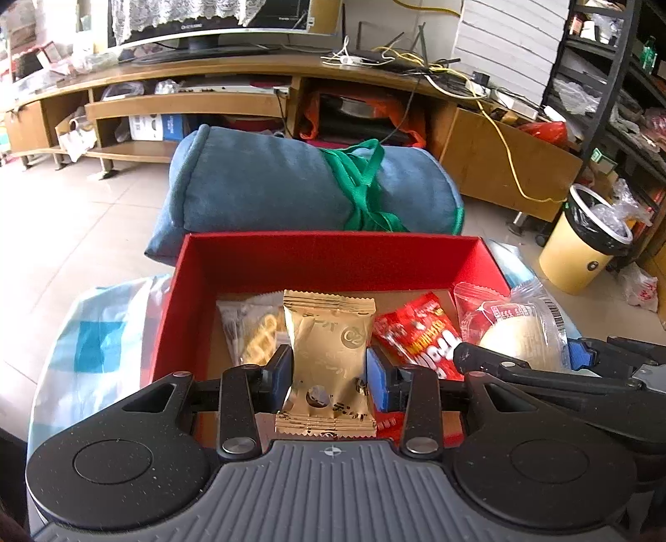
Give me the direct distance from point column 526, row 468 to point column 73, row 262. Measure in cm.
Answer: About 92.2 cm, straight-line.
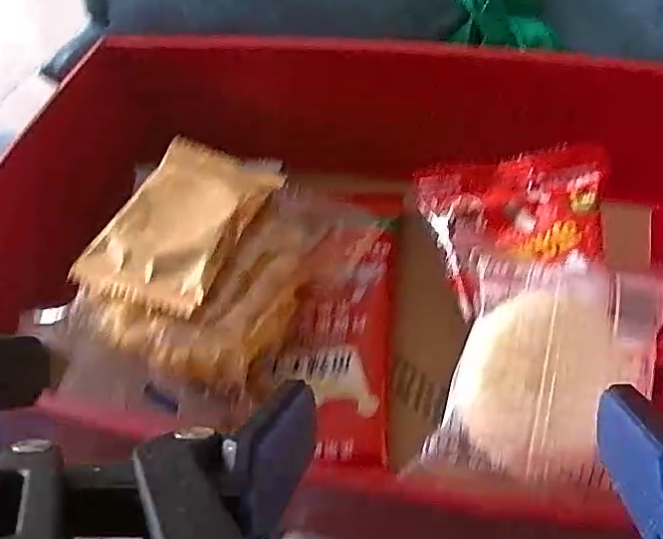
Give me the direct distance from point column 183, row 525 to point column 233, row 49. Measure in cm.
Answer: About 26.7 cm, straight-line.
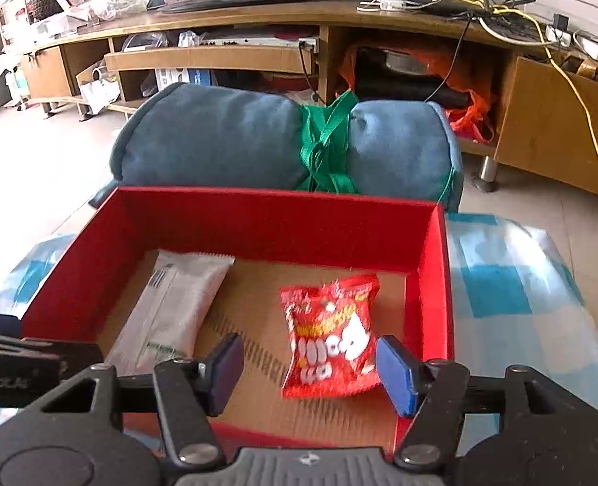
Give me the direct distance from point column 125, row 323 to point column 119, row 231. Measure in cm.
Answer: About 8.5 cm, straight-line.
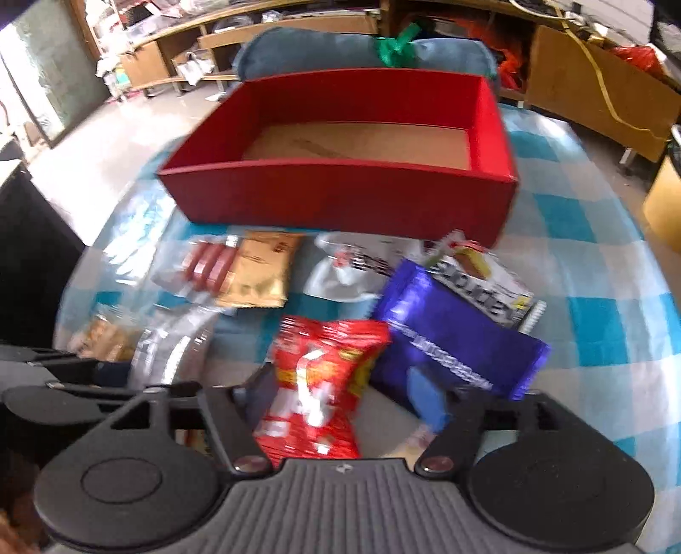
Give me the direct distance from point column 431, row 105 to point column 370, row 264. Measure in cm.
Answer: About 21.7 cm, straight-line.
